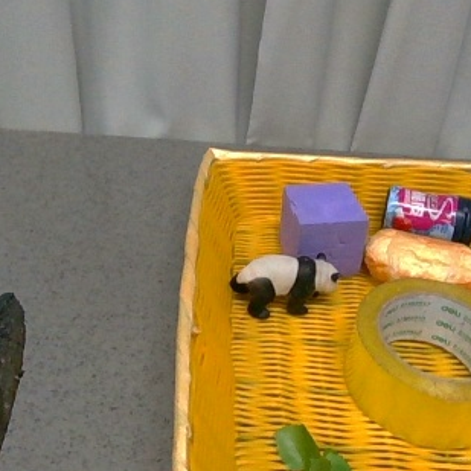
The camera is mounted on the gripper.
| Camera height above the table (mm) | 351 |
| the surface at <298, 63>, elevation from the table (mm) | 105 |
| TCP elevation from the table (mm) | 278 |
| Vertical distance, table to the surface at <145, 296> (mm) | 0 |
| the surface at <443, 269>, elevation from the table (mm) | 46 |
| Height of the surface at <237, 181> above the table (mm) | 33 |
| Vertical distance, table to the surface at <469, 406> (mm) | 49 |
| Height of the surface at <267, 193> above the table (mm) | 24 |
